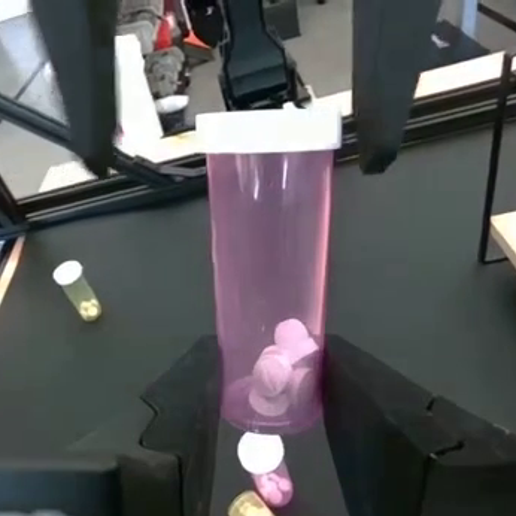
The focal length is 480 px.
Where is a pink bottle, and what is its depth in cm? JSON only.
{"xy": [269, 148], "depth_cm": 8.5}
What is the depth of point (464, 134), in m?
0.566
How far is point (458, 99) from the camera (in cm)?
59.3
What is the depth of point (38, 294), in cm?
55.1
